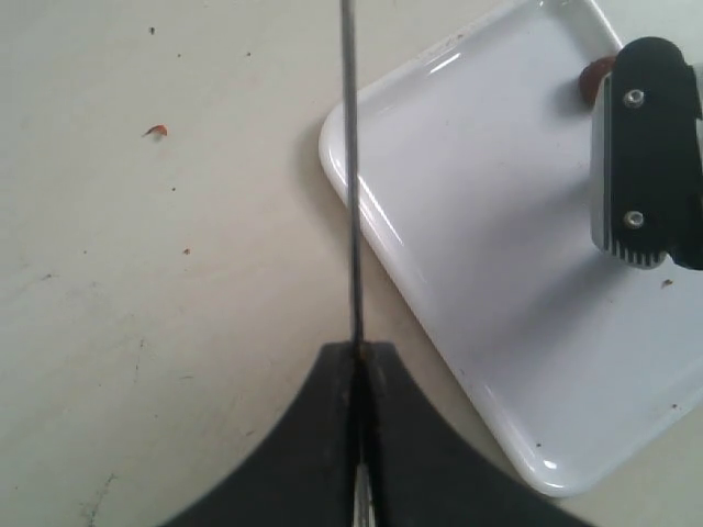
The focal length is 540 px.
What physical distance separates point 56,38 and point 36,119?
0.147 feet

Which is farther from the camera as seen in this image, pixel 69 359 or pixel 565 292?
pixel 565 292

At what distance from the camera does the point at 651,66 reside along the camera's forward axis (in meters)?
0.194

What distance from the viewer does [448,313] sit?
1.020 feet

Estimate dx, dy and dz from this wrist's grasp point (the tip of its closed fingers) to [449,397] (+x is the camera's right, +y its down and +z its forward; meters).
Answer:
(0.056, 0.059, 0.191)

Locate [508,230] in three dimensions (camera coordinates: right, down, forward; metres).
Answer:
(0.093, -0.005, 0.319)

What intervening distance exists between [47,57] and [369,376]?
0.922ft

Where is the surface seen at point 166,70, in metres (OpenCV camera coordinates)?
(-0.101, -0.092, 0.299)

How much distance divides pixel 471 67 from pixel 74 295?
256 millimetres

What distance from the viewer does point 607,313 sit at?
12.76 inches

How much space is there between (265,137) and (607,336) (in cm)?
23.2

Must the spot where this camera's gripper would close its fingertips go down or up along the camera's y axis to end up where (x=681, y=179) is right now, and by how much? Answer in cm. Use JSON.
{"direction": "up", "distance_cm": 5.3}

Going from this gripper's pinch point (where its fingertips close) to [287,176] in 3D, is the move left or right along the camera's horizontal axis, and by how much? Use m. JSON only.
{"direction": "left", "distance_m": 0.037}

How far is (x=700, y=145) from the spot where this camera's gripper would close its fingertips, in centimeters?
15.2

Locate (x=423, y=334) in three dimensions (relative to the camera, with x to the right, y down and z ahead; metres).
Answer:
(0.043, 0.055, 0.311)

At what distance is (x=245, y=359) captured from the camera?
0.296m

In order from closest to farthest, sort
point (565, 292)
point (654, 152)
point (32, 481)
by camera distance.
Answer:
point (654, 152) → point (32, 481) → point (565, 292)

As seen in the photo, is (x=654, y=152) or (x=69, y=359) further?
(x=69, y=359)

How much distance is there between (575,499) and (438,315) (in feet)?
0.440

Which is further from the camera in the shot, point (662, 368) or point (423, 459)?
point (662, 368)

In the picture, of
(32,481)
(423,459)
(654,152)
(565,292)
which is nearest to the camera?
(423,459)

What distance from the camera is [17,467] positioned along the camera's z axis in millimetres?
278

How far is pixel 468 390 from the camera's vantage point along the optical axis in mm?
304

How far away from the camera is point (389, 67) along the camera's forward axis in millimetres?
316

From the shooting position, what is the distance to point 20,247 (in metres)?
0.284

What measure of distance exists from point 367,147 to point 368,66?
0.048m

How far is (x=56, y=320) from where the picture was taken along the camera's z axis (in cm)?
28.4
